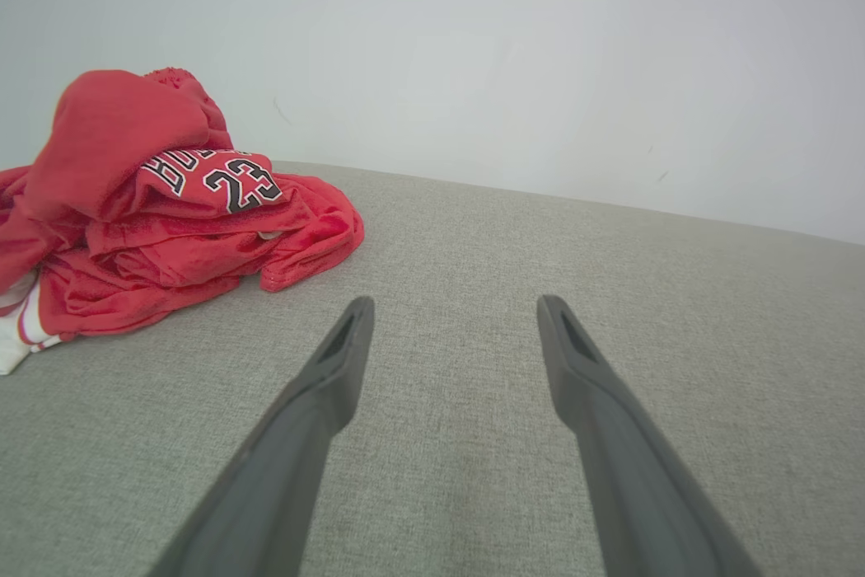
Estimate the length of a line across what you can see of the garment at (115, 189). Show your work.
Physical span ≈ 12.9 cm
Edge pixels: (81, 77), (156, 321)
Apparent span = √((156 - 81)² + (321 - 77)²) = 255 px
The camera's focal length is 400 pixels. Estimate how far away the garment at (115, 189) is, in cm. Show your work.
Depth = focal length · physical span / apparent span = 400 · 12.9 / 255 = 20.2 cm
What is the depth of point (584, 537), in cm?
16.6
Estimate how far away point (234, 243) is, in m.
0.222
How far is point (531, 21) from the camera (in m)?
0.506
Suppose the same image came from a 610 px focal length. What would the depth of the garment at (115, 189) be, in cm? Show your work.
Depth = focal length · physical span / apparent span = 610 · 12.9 / 255 = 30.9 cm
